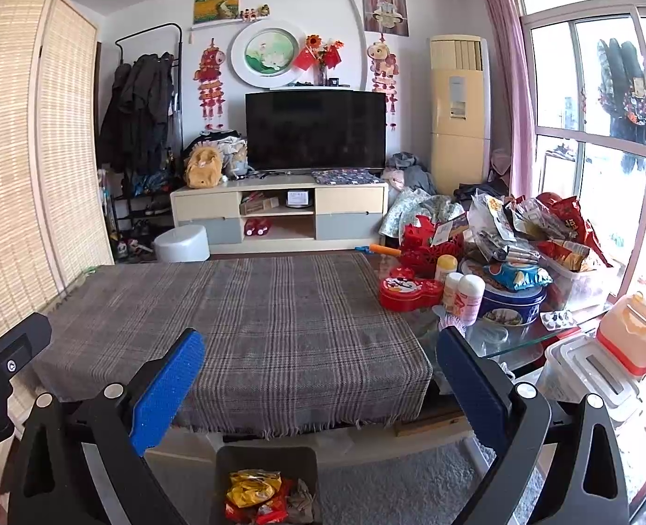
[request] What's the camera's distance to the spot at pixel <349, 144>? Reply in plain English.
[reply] It's about 2.10m away.
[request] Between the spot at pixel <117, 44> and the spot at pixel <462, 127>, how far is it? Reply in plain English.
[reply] It's about 3.05m.
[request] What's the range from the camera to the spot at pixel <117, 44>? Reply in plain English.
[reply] 1.49m.
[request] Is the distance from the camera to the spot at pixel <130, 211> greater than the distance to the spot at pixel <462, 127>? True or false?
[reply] True
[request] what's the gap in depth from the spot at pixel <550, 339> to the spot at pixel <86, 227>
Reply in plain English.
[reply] My estimate is 0.31m.
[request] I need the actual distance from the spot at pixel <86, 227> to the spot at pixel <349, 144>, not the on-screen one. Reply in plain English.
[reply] About 1.87m apart.
